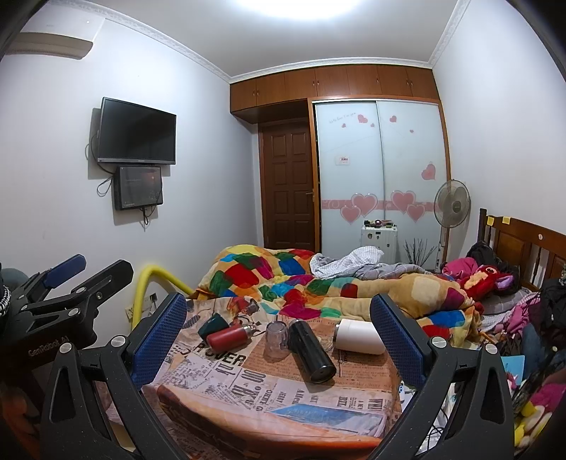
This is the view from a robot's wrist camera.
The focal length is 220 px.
The range from the camera to the point at (158, 193) is 4.7 feet.
Along the camera's viewing axis, the point at (445, 214) is 4.8 feet out.
Measured from the camera, the point at (279, 277) is 4.0 feet away.
